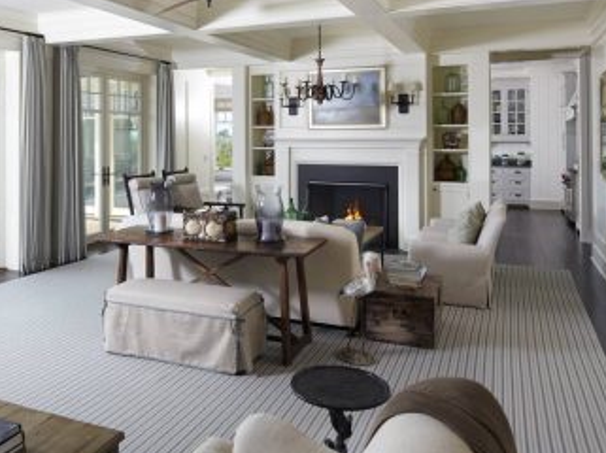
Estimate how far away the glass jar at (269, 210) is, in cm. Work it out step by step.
Edges: (269, 184), (269, 242)
True size ~ 39.7 cm
Size in pixels = 242 - 184 = 58 px
Focal length ~ 620 px
Distance from the camera = focal length * true size / size in pixels = 620 * 39.7 / 58 = 424.4 cm
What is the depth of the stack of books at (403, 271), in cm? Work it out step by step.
Edges: (384, 268), (426, 273)
True size ~ 30.4 cm
Size in pixels = sqrt((426 - 384)**2 + (273 - 268)**2) = 42 px
Distance from the camera = focal length * true size / size in pixels = 620 * 30.4 / 42 = 448.8 cm
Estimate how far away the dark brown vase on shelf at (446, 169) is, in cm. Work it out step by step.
Edges: (445, 154), (445, 181)
True size ~ 36.1 cm
Size in pixels = 181 - 154 = 27 px
Distance from the camera = focal length * true size / size in pixels = 620 * 36.1 / 27 = 829.0 cm
